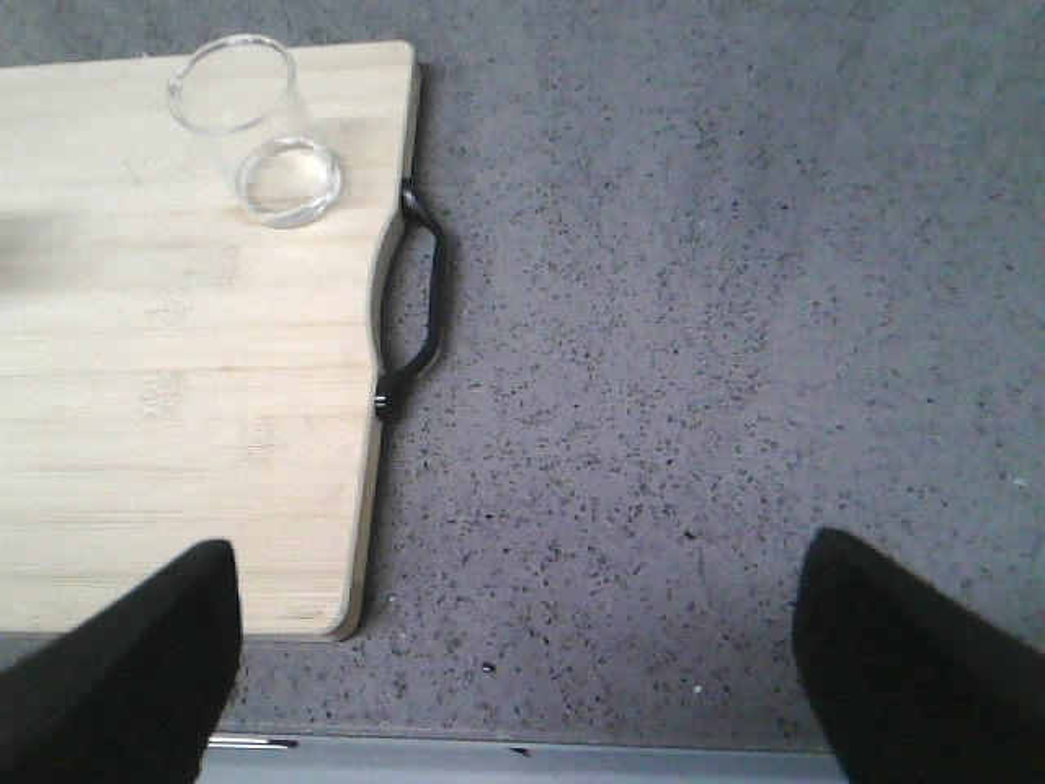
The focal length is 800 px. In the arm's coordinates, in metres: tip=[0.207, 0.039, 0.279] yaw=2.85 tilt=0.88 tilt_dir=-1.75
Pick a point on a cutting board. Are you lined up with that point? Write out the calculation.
Cutting board: at (190, 358)
Going straight down, the gripper lands at: (603, 720)
Gap right in the image ≈ -0.153 m
Gap up in the image ≈ 0.137 m
Image right, in the arm's axes = (cos(yaw), sin(yaw)) = (cos(2.85), sin(2.85)) = (-0.958, 0.287)
Image up, in the arm's axes = (-sin(yaw), cos(yaw)) = (-0.287, -0.958)
Move = gap right × image right + gap up × image up = -0.153 × (-0.958, 0.287) + 0.137 × (-0.287, -0.958) = (0.107, -0.175) m
Target = tip + move = (0.207, 0.039) + (0.107, -0.175) = (0.314, -0.136) m
Length of the move = √(0.107² + (-0.175)²) = 0.205 m
Lined up (within 0.02 m)? 0.205 ≥ 0.02, so no
